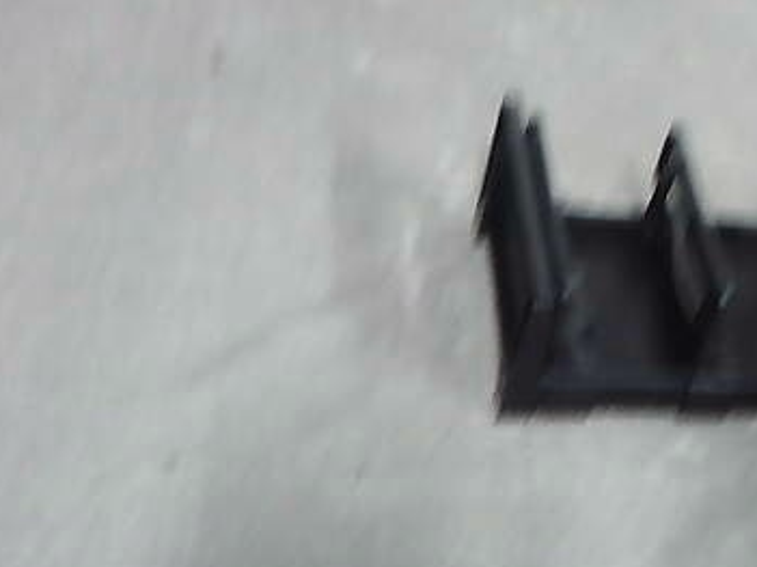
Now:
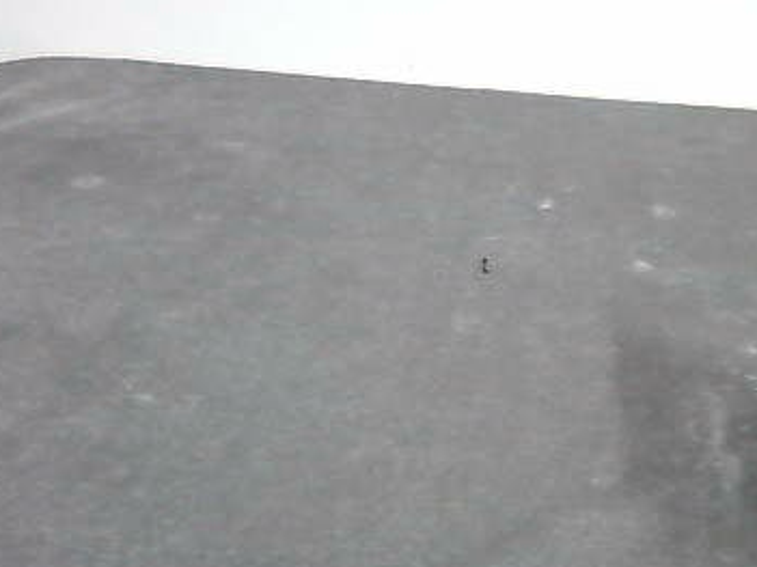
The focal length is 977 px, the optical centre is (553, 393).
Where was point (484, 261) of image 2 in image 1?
[216, 55]
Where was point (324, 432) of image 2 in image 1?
[83, 253]
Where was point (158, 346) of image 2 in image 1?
out of view
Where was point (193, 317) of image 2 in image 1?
out of view
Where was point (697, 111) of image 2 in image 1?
out of view
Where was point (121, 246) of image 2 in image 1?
out of view
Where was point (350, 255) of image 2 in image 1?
[86, 47]
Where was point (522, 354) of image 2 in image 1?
[251, 167]
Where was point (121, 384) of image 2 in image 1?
out of view
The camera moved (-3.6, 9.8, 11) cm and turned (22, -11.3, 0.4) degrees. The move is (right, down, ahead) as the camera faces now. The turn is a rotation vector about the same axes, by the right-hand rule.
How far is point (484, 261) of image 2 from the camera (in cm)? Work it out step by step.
In image 1: (216, 55)
Lens distortion: small
Without the rotation = (216, 55) rotated by (-22, 11.3, -0.4) degrees = (433, 451)
Shift in y = 451 − 261 = 190 px
Pixels from centre = 451 − 393 = 58 px
Depth = (focal length × move down − pixels from centre × move ahead) / shift = (977 × 9.8 − 58 × 11) / 190 = (9574.6 − 638) / 190 = 8936.6 / 190 = 47.0 cm
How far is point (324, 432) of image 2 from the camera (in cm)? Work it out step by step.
In image 1: (83, 253)
Lens distortion: small
Without the rotation = (83, 253) rotated by (-22, 11.3, -0.4) degrees = (298, 634)
Shift in y = 634 − 432 = 202 px
Pixels from centre = 634 − 393 = 241 px
Depth = (focal length × move down − pixels from centre × move ahead) / shift = (977 × 9.8 − 241 × 11) / 202 = (9574.6 − 2651) / 202 = 6923.6 / 202 = 34.3 cm
